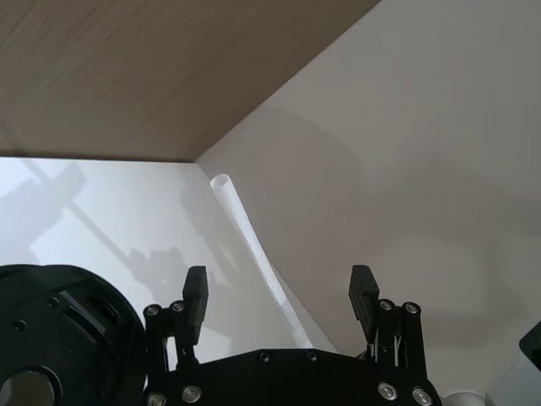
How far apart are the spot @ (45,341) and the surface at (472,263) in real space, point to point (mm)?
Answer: 640
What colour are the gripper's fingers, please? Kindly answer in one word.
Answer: Black
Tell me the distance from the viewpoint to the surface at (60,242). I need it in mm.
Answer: 303
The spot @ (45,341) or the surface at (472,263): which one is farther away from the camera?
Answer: surface at (472,263)
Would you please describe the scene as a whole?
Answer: A two-fingered gripper reaches in from the bottom edge towards a corner where pale, plain surfaces meet a wood-grain panel. A thin white tube resembling a straw stands out between the fingers in the view. Soft shadows fall across the pale surfaces.
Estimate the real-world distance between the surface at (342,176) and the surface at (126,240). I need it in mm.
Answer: 407
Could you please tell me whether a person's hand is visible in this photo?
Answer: No, none is visible.
